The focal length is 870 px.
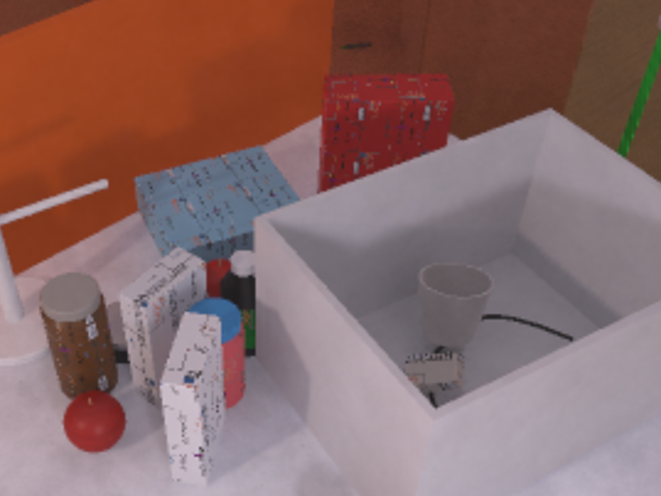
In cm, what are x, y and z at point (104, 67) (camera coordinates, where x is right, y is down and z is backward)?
(-31.6, -25.1, -120.2)

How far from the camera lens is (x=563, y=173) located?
1.076 meters

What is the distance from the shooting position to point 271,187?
3.918 ft

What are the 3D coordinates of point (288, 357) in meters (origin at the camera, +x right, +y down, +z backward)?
(-0.046, 0.121, -0.948)

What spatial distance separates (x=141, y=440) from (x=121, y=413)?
48 millimetres

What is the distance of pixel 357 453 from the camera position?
34.37 inches

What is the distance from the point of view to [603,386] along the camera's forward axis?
2.855 feet

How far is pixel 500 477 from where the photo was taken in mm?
875

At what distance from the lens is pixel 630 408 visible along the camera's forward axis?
952 millimetres

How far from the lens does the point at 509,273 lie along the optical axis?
1.175 meters

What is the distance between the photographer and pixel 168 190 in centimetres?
118.0

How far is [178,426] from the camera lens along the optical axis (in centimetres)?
83.6

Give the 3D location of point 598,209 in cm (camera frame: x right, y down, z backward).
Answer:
(30.5, -4.1, -104.8)
